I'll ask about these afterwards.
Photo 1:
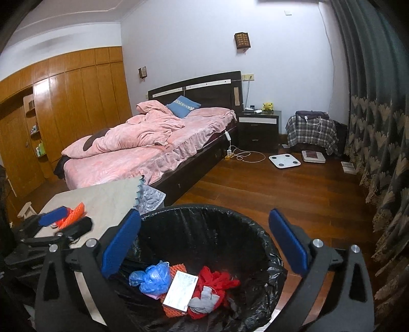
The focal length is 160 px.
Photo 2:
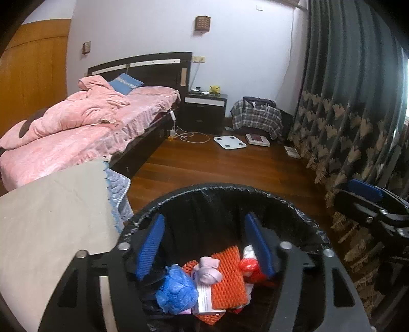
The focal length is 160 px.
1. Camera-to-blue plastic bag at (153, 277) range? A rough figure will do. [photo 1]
approx. 286 mm
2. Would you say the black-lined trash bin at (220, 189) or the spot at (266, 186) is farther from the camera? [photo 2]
the spot at (266, 186)
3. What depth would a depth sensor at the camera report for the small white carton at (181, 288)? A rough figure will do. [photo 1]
approx. 278 mm
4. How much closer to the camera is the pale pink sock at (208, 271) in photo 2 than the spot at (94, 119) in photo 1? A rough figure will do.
2394 mm
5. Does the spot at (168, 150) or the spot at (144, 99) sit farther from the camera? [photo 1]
the spot at (144, 99)
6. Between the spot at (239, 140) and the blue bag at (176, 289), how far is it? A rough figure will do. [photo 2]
approx. 1703 mm
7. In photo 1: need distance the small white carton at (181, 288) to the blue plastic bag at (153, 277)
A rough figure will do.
approx. 69 mm
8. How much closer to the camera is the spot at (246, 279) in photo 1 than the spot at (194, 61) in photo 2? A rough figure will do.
1458 mm
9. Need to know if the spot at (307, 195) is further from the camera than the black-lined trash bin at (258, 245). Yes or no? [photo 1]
yes
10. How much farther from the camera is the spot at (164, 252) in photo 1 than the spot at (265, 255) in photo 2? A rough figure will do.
284 mm
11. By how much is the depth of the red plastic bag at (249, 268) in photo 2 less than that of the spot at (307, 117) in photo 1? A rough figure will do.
1178 mm
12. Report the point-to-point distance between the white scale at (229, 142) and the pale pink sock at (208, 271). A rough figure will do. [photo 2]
approx. 1568 mm
